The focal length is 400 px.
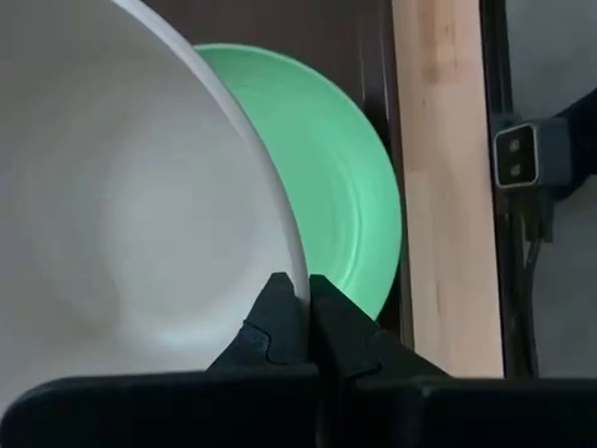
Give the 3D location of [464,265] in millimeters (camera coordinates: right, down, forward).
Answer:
(134, 34, 334)

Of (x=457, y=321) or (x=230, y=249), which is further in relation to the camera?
(x=457, y=321)

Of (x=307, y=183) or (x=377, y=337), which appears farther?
(x=307, y=183)

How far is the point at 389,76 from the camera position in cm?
30.9

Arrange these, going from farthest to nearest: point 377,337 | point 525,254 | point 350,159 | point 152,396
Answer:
point 525,254, point 350,159, point 377,337, point 152,396

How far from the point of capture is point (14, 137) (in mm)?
142

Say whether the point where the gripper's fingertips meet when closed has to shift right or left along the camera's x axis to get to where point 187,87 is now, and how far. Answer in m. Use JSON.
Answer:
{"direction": "left", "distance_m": 0.036}

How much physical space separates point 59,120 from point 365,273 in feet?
0.711

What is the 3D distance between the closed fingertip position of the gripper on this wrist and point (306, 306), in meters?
0.021

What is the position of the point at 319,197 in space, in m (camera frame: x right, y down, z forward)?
(0.015, -0.020, 0.311)

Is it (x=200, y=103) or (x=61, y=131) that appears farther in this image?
(x=61, y=131)

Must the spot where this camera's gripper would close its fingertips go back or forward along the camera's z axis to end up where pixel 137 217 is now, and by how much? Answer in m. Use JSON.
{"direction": "forward", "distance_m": 0.043}

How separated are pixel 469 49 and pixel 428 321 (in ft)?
0.737

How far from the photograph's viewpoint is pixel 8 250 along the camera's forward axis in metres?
0.152

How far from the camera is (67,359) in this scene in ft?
0.493

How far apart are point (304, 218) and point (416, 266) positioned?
0.328 ft

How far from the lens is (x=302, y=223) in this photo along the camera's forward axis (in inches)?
12.29

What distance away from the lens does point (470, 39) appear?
33.7 cm

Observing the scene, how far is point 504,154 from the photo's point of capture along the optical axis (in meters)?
0.318

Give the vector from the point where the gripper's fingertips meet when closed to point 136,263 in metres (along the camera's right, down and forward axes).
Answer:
(-0.069, -0.004, 0.048)

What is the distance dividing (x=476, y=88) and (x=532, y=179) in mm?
94

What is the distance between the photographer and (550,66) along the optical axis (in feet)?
1.272

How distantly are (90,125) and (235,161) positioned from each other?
0.198 feet

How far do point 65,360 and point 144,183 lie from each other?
76mm

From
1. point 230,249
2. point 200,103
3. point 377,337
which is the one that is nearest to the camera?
point 377,337

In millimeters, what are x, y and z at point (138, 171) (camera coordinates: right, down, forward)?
(-59, -20, 145)

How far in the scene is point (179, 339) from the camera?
0.155 m
